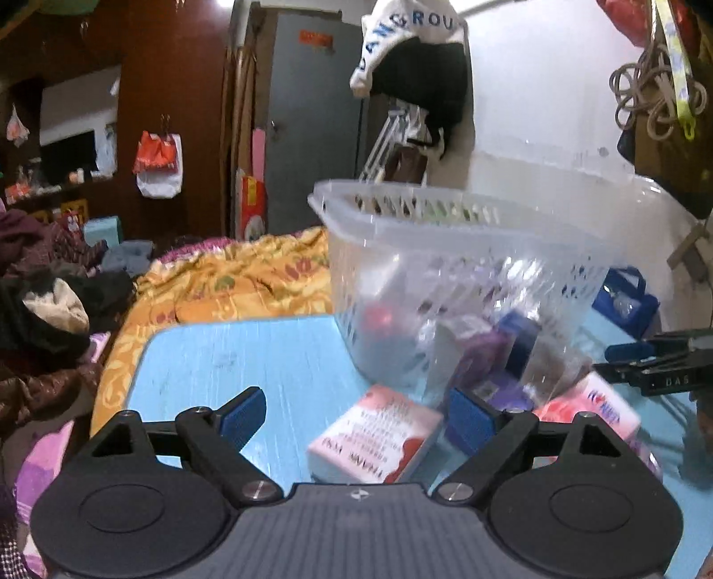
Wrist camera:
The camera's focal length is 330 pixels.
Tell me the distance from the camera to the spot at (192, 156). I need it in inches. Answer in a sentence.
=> The distance between the lens and the spot at (192, 156) is 73.8 inches.
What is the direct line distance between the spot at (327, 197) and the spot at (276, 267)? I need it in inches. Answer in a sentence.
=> The spot at (276, 267) lies at a distance from the spot at (327, 197) of about 30.3 inches.
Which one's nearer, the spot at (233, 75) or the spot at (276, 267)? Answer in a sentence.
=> Comparing the spot at (233, 75) and the spot at (276, 267), the smaller distance from the camera belongs to the spot at (276, 267).
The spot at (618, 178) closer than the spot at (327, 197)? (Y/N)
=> N
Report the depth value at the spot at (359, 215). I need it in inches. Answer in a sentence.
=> The distance between the lens and the spot at (359, 215) is 7.4 inches.
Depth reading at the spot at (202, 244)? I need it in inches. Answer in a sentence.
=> The z-distance from the camera to the spot at (202, 244) is 46.8 inches.
